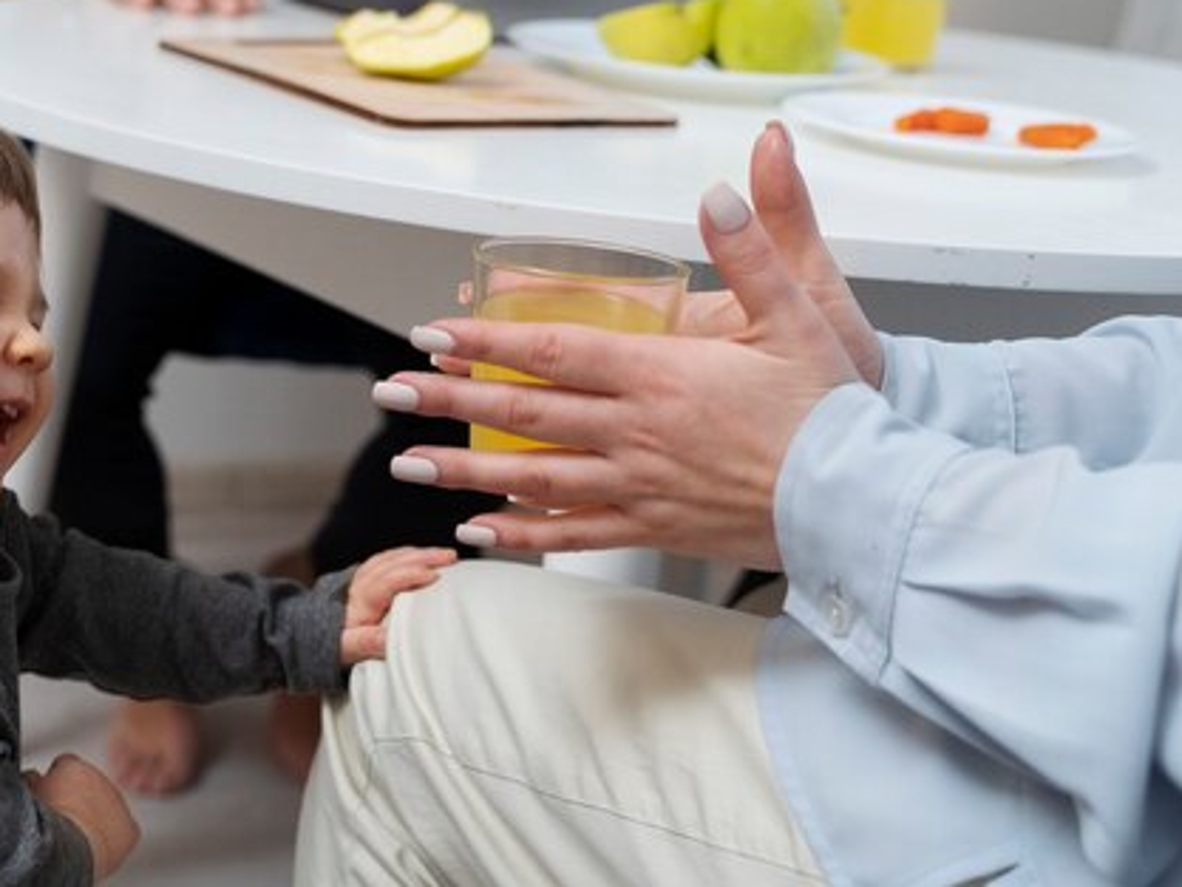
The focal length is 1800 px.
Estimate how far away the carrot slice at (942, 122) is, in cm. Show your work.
Endpoints: (896, 118), (990, 125)
True size ~ 6.1 cm
Apparent size = sqrt((990 - 896)**2 + (125 - 118)**2) = 94 px
Depth = focal length * true size / apparent size = 1800 * 6.1 / 94 = 116.8 cm
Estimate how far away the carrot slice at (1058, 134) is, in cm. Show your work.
Endpoints: (1017, 136), (1099, 136)
True size ~ 5.1 cm
Apparent size = 1099 - 1017 = 82 px
Depth = focal length * true size / apparent size = 1800 * 5.1 / 82 = 112.0 cm
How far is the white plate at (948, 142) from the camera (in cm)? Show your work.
Endpoints: (780, 111), (1134, 149)
True size ~ 23.0 cm
Apparent size = sqrt((1134 - 780)**2 + (149 - 111)**2) = 356 px
Depth = focal length * true size / apparent size = 1800 * 23.0 / 356 = 116.3 cm
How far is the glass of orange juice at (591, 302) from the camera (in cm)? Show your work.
Endpoints: (470, 292), (687, 292)
True size ~ 9.8 cm
Apparent size = 687 - 470 = 217 px
Depth = focal length * true size / apparent size = 1800 * 9.8 / 217 = 81.3 cm
